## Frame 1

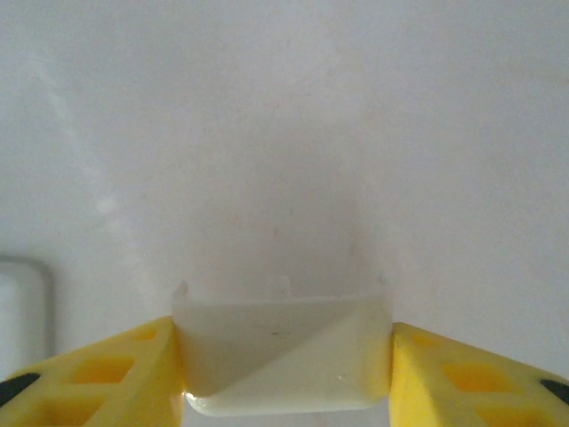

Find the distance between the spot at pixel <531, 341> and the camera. Looks like 13.0cm.
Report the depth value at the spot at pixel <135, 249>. Its depth is about 12.1cm.
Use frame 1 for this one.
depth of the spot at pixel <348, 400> The spot at pixel <348, 400> sits about 8.2cm away.
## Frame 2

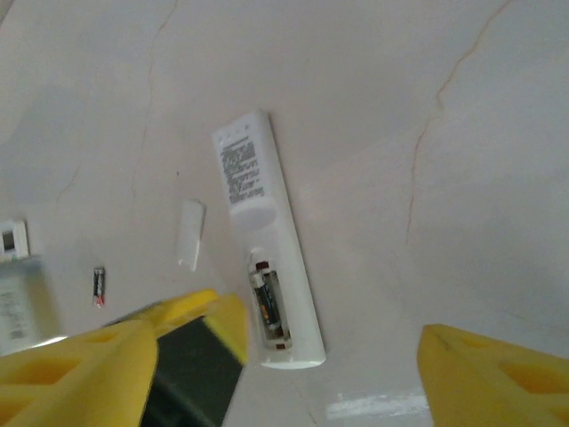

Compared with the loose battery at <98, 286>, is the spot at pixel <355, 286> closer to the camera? yes
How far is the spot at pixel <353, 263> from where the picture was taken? About 22.6cm.
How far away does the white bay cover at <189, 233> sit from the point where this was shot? 30.8cm from the camera.
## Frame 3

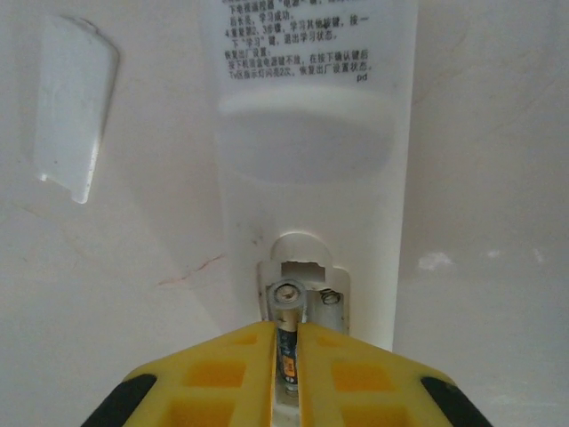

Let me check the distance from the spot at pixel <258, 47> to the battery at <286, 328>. I'd say 6.9cm.
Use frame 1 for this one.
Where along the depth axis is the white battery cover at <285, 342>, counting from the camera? Roughly 8.0cm.
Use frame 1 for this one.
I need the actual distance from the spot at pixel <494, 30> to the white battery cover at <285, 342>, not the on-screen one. Somewhere around 11.4cm.
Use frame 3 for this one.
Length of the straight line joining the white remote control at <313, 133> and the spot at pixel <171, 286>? Somewhere around 8.7cm.
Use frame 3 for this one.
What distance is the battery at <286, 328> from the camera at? 9.3cm, roughly.
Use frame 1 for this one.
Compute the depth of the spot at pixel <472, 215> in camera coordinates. That's 12.1cm.
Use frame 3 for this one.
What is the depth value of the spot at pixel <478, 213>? It's 9.3cm away.
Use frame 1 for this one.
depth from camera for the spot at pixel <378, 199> Approximately 11.9cm.
